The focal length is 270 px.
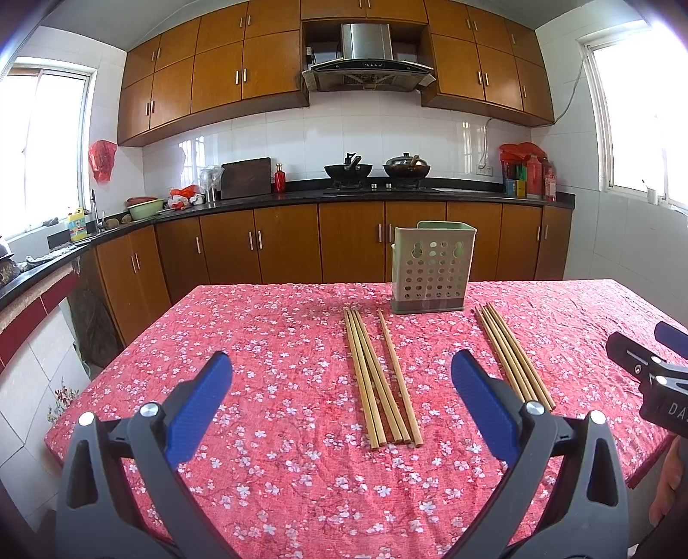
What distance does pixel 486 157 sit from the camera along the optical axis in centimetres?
183.0

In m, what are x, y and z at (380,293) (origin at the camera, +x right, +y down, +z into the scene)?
(0.071, 0.025, 0.504)

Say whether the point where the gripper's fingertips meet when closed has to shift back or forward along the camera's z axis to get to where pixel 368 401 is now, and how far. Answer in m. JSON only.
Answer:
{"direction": "forward", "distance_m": 0.120}

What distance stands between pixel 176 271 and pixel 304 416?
1.75 meters

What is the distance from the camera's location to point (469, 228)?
39.3cm

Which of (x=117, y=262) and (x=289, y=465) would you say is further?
(x=117, y=262)

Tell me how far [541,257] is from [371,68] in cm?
175.6

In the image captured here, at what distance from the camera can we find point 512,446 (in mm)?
55

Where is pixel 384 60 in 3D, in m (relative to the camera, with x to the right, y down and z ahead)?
(0.254, -1.351, 1.191)

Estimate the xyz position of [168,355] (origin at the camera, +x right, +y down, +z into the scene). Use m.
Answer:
(-0.256, 0.110, 0.315)

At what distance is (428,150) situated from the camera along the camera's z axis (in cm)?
182.8

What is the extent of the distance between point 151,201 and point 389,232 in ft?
6.07

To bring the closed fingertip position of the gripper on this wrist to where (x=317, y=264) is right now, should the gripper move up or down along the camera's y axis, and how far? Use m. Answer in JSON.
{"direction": "up", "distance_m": 0.133}

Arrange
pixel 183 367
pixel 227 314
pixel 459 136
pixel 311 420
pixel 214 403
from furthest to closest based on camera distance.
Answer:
pixel 459 136, pixel 227 314, pixel 183 367, pixel 311 420, pixel 214 403

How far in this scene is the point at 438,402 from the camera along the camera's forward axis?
24.3 centimetres

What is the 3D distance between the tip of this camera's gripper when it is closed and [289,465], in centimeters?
14.0

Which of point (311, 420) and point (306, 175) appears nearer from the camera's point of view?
point (311, 420)

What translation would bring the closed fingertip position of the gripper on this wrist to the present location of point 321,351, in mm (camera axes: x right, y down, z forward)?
(-29, 58, 211)

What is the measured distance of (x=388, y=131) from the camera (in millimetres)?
1781

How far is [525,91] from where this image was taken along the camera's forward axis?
4.198ft

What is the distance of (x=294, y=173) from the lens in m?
1.89

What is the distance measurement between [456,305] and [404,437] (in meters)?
0.28

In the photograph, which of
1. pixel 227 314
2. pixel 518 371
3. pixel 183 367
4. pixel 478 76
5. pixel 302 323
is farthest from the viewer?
pixel 478 76

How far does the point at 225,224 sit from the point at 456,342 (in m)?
1.48

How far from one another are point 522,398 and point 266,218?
58.01 inches

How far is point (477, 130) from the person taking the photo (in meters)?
1.75

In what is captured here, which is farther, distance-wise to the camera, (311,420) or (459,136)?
(459,136)
